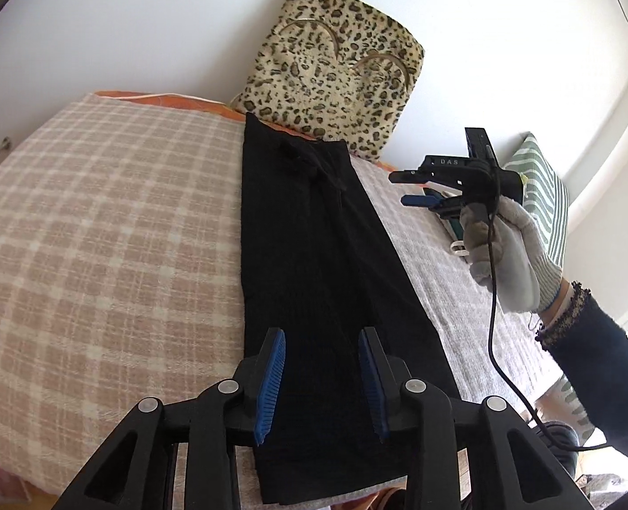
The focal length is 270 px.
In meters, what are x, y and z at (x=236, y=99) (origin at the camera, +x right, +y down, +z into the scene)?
(-0.167, -0.332, 0.495)

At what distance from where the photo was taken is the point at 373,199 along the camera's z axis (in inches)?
17.85

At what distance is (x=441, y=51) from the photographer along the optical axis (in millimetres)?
502

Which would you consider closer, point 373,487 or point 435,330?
point 373,487

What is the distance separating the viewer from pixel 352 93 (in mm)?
524

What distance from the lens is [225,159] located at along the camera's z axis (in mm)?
344

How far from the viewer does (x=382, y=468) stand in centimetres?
15.2

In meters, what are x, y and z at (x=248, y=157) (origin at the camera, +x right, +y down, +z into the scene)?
(-0.092, -0.137, 0.356)

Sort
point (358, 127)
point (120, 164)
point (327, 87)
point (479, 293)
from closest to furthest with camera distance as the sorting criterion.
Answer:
1. point (120, 164)
2. point (479, 293)
3. point (327, 87)
4. point (358, 127)

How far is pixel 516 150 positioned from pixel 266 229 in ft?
3.355

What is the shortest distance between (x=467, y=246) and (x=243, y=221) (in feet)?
0.834

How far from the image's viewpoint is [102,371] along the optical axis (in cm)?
12.3

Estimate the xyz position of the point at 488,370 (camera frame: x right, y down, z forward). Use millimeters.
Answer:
(235, 154, 286)

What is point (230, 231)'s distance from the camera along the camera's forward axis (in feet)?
0.847

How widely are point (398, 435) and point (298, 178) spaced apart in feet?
1.134

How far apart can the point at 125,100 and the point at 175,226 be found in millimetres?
385

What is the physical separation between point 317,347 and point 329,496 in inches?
4.67

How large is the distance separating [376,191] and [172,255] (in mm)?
384

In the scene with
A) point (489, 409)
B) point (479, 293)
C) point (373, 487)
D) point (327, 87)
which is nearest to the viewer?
point (489, 409)

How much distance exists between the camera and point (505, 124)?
2.233 ft

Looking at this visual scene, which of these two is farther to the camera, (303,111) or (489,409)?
(303,111)

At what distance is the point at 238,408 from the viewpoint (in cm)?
6.9

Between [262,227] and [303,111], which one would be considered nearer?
[262,227]
